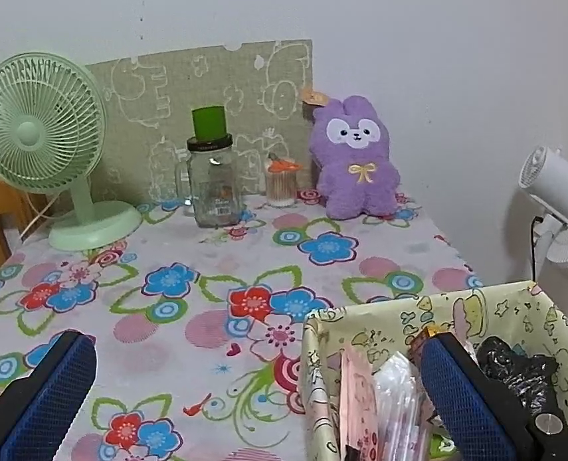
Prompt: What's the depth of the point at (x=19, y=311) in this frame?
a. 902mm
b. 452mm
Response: b

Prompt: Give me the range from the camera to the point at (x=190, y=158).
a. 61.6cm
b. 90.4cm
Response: a

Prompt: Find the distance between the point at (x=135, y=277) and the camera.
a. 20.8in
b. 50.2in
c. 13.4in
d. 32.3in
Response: a

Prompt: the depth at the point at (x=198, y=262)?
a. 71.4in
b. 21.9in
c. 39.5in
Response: b

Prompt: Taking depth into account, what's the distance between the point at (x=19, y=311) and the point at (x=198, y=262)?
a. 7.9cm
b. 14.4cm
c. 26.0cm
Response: c

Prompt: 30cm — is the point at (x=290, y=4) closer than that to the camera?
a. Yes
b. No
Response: b

